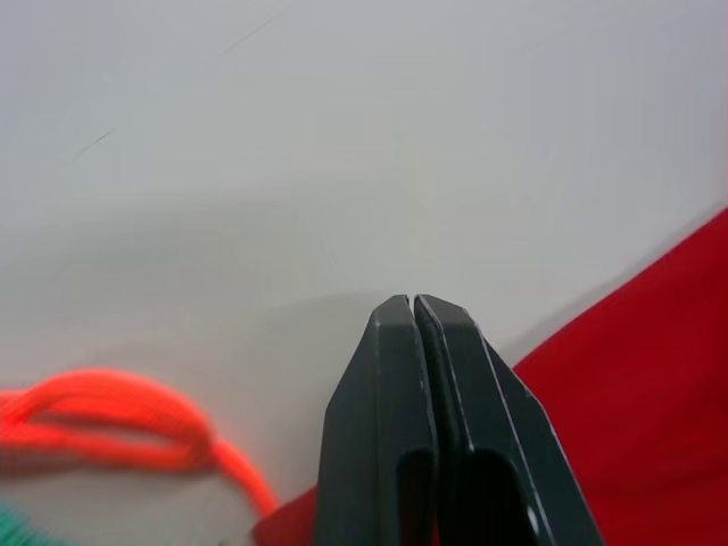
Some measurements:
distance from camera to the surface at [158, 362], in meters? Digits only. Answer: 0.099
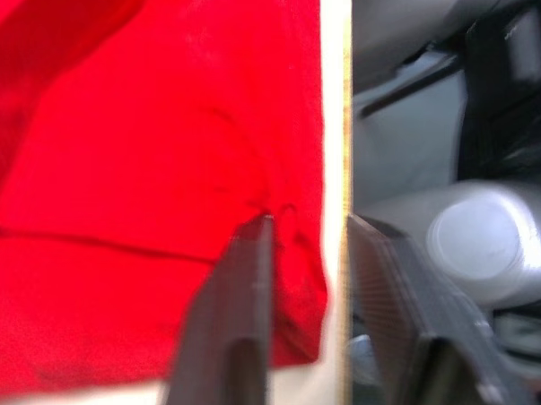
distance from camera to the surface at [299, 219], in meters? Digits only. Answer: 0.094
